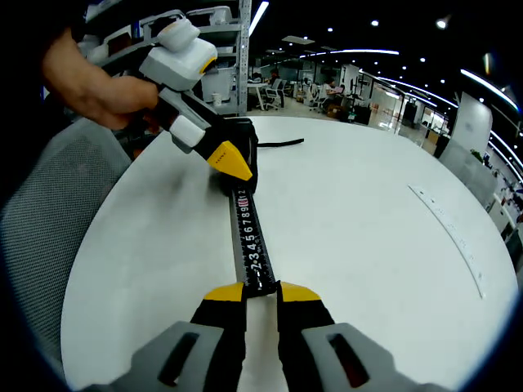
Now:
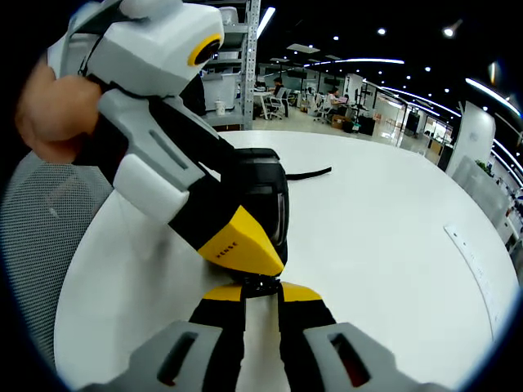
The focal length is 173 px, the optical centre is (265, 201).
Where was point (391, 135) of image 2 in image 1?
[389, 125]
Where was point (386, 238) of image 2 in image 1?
[342, 183]
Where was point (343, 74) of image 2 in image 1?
[339, 65]
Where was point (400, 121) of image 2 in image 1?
[397, 111]
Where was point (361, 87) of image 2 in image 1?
[357, 78]
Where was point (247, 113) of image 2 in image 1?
[241, 104]
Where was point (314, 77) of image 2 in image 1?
[310, 67]
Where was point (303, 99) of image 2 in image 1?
[299, 89]
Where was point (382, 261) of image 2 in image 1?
[334, 195]
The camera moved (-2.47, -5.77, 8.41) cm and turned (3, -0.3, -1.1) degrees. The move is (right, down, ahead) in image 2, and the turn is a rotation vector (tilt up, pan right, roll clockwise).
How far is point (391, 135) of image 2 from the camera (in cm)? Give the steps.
Match in image 1: (389, 125)
Lens distortion: too large to triangulate
Estimated depth: about 399.9 cm
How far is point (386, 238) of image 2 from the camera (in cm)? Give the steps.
Match in image 1: (342, 183)
Lens distortion: too large to triangulate
Estimated depth: about 16.9 cm
